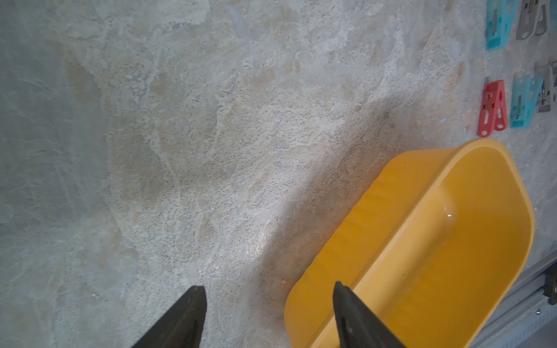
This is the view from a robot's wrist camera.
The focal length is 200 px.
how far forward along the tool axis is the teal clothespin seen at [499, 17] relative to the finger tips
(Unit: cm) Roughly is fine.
19
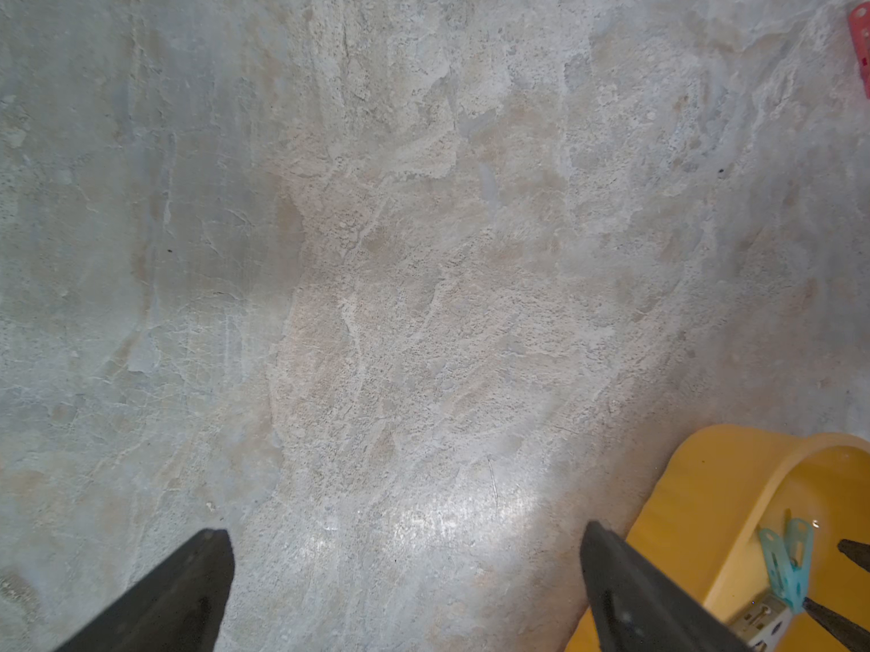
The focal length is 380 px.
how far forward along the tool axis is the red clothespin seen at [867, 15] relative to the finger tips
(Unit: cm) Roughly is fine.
24
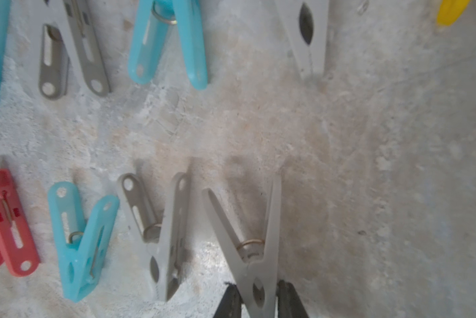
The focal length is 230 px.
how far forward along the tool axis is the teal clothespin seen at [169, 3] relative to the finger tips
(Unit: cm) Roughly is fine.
4
